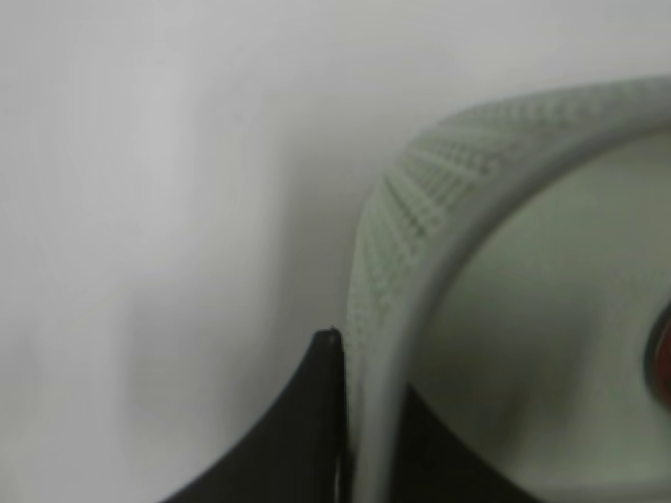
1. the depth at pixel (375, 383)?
3.7 in.
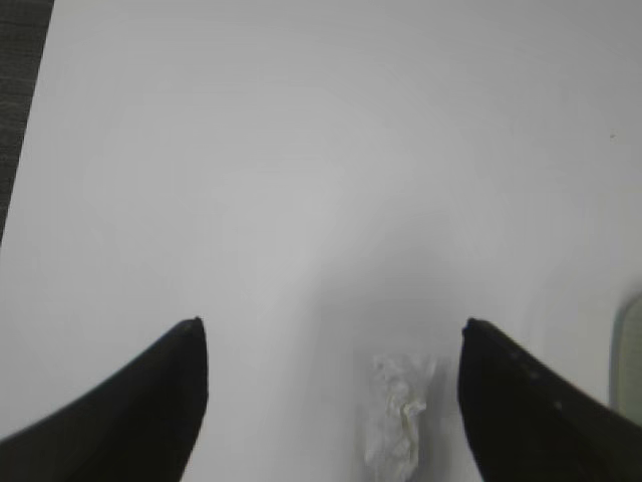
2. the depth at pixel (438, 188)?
15.3 in.
